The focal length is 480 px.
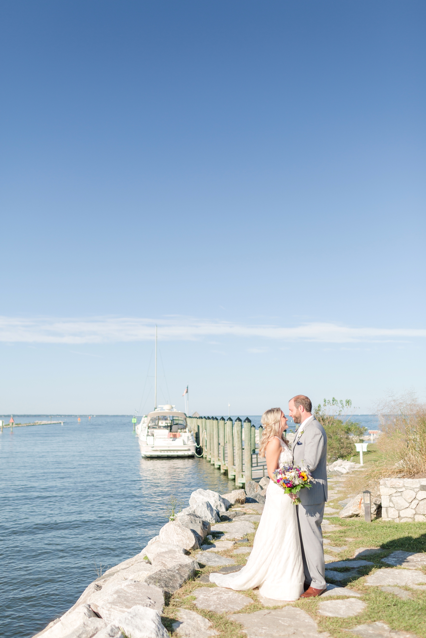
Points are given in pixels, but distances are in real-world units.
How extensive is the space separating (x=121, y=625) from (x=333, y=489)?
31.1 ft

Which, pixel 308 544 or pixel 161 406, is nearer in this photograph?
pixel 308 544

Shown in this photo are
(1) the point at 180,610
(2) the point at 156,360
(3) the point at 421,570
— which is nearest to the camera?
(1) the point at 180,610

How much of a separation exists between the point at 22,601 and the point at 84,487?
1317 centimetres

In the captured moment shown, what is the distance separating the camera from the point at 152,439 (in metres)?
30.4

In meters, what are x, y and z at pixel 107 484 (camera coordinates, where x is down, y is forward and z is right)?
(7.67, 22.25, -4.89)

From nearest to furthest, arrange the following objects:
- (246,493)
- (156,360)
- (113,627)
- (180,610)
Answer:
(113,627), (180,610), (246,493), (156,360)

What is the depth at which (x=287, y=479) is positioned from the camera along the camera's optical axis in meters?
4.73

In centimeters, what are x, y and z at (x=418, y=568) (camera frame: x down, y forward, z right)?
(299, 575, 246)

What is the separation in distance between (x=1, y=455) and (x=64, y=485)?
784 inches

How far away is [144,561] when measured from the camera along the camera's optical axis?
6.74 meters

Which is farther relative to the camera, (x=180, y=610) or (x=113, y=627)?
(x=180, y=610)

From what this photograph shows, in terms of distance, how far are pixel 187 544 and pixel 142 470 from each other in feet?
69.0

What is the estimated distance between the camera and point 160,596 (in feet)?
15.9

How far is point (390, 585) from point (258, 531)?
1573 millimetres

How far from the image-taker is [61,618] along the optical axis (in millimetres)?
5051

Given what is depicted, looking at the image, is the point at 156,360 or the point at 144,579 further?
the point at 156,360

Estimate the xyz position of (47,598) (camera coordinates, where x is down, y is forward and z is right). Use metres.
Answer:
(5.34, 9.18, -3.15)

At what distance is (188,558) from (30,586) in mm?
5616

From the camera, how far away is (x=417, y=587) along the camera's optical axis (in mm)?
5141

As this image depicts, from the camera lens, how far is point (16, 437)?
65.9 meters

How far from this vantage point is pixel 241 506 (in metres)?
11.1

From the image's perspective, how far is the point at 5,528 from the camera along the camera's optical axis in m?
14.8
